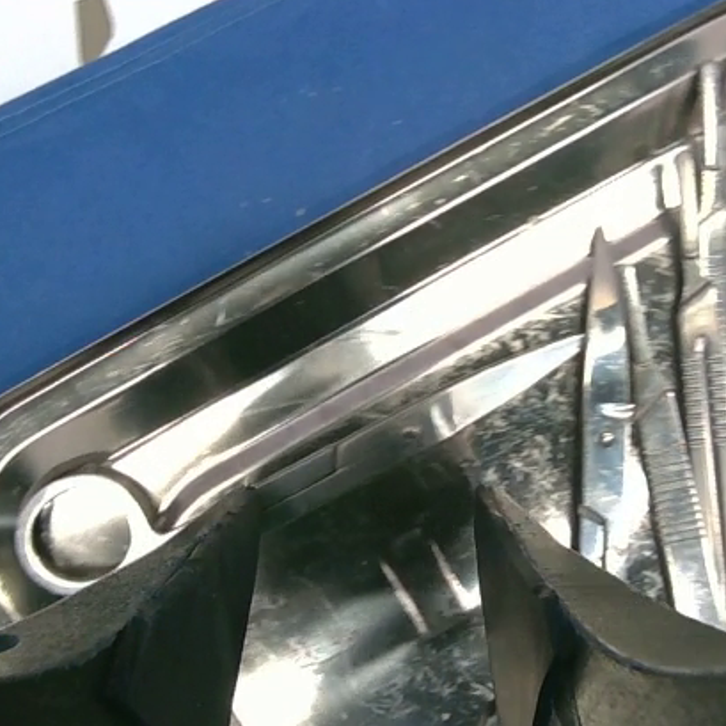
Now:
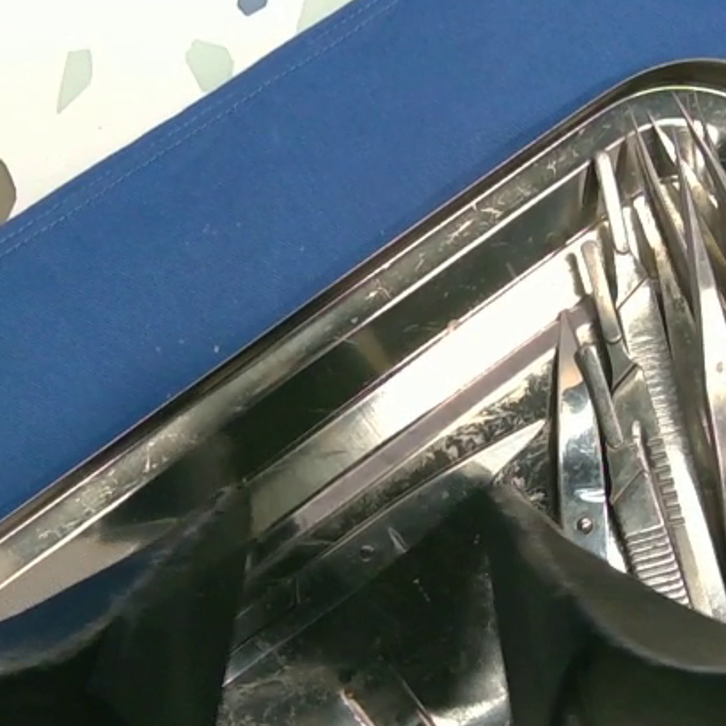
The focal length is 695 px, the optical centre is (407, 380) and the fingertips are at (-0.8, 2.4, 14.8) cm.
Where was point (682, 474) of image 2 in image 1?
out of view
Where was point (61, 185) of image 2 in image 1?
[159, 27]
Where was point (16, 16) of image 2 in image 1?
out of view
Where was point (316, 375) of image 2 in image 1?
[395, 251]
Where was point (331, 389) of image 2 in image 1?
[407, 268]
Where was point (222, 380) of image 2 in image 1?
[302, 245]
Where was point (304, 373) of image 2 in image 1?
[384, 248]
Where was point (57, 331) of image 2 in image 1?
[146, 173]
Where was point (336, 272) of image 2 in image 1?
[427, 151]
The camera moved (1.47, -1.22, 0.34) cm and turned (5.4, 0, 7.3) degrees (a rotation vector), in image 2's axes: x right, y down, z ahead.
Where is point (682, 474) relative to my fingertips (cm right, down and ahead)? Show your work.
Same point in image 1: out of view, so can't triangulate
Depth ≈ 15.5 cm
Right of the camera = (x - centre x) * depth / focal length = (682 - 407) * 15.5 / 695 = 6.1 cm
Down from the camera = (y - centre y) * depth / focal length = (474 - 380) * 15.5 / 695 = 2.1 cm
From the fingertips = (right, down, depth) - fingertips = (6.1, 2.1, 15.5) - (-0.8, 2.4, 14.8) = (6.9, -0.3, 0.7) cm
If I closed now, would that point be between the fingertips? no
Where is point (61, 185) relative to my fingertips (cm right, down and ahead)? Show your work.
Same point in image 1: (159, 27)
Lens distortion: small
Corrected for the turn = (159, 27) rotated by (-5.4, 0, -7.3) degrees = (132, 138)
Parallax in x = 132 - 61 = 71 px
Pixels from centre = 132 - 407 = -275 px
Depth = (focal length * move right - pixels from centre * move ahead) / parallax = (695 * 1.47 - (-275) * 0.34) / 71 = (1021.65 - (-93.5)) / 71 = 1115.15 / 71 = 15.7 cm
Right of the camera = (x - centre x) * depth / focal length = (61 - 407) * 15.7 / 695 = -7.8 cm
Down from the camera = (y - centre y) * depth / focal length = (185 - 380) * 15.7 / 695 = -4.4 cm
From the fingertips = (right, down, depth) - fingertips = (-7.8, -4.4, 15.7) - (-0.8, 2.4, 14.8) = (-7.0, -6.8, 0.9) cm
If I closed now, would that point be between the fingertips? no
